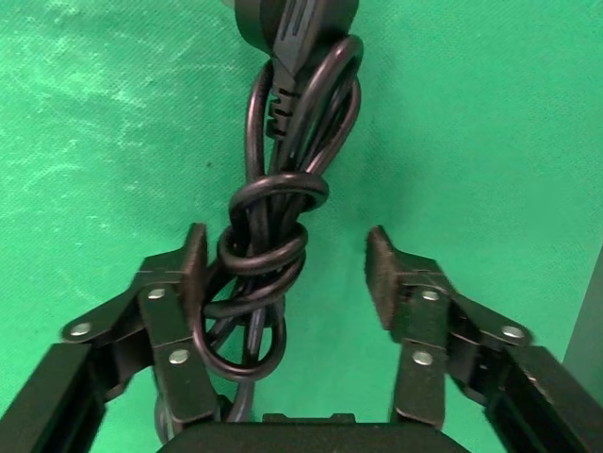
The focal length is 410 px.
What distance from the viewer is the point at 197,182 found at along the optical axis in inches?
7.07

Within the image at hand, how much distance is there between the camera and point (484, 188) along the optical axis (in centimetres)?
19.8

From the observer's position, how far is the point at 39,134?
0.540ft

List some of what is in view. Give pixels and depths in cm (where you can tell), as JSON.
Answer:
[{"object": "power cord", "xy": [270, 247]}, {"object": "green cloth", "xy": [34, 142], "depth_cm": 16.5}, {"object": "chunky plug", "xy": [296, 19], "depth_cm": 12.4}]

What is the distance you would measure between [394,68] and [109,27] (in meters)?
0.117

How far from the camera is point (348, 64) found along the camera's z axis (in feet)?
0.445

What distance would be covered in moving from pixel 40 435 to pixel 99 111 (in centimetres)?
13.2

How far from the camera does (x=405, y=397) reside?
0.090m

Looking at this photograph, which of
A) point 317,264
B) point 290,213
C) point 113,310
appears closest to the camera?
point 113,310

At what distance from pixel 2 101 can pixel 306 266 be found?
0.494ft

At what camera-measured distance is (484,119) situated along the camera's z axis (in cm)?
18.8

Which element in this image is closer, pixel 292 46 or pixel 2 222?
pixel 292 46

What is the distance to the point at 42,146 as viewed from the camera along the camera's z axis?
166 millimetres

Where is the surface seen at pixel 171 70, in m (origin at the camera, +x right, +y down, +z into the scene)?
(-0.054, -0.064, 0.164)

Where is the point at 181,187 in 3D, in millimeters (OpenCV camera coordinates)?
(-54, -17, 179)

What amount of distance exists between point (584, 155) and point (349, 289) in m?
0.124

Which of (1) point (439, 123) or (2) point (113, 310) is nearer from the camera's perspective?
(2) point (113, 310)

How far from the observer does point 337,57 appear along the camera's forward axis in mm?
130
